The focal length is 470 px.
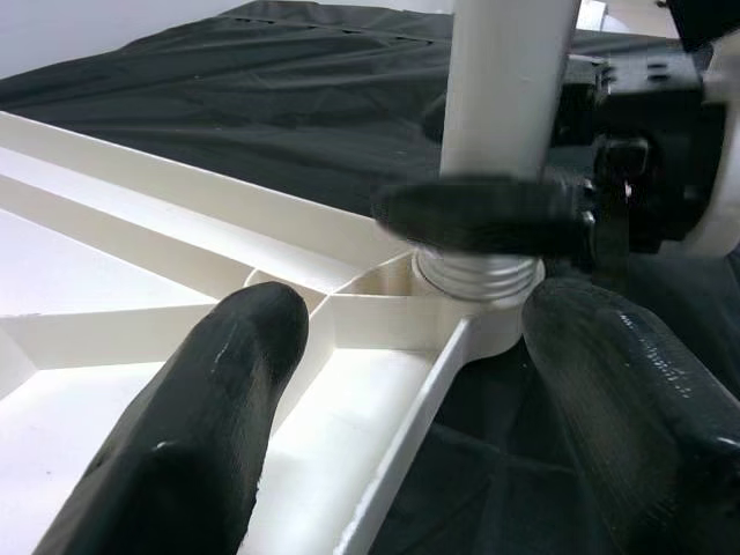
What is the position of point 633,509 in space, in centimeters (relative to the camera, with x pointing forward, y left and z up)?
(6.5, -3.5, -3.2)

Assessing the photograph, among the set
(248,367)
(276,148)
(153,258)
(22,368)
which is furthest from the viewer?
(276,148)

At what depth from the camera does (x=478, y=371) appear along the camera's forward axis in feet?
0.596

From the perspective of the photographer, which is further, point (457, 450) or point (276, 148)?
point (276, 148)

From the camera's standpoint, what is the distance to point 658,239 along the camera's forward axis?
153 millimetres

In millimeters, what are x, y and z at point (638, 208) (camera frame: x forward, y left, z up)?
(148, -83, 21)

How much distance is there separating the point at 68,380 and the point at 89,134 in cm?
22.2

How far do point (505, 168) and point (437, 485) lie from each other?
103mm

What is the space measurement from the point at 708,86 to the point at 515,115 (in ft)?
0.175

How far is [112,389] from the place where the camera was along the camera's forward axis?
18.2 cm

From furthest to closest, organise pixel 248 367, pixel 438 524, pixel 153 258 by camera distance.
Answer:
pixel 153 258 > pixel 438 524 > pixel 248 367

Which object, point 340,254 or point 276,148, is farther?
point 276,148

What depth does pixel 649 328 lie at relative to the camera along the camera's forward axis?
0.070 metres

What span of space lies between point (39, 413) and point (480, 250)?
6.75 inches

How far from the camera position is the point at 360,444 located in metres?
0.149

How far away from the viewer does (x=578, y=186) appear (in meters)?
0.142

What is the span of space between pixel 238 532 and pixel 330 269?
152 mm

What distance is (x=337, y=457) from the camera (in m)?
0.146

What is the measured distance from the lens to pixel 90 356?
0.191 m

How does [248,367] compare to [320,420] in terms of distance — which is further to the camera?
[320,420]

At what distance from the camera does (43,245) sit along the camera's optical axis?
25.4cm

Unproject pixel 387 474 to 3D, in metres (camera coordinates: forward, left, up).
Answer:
(0.130, -0.003, -0.055)

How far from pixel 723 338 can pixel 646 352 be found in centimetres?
16.5
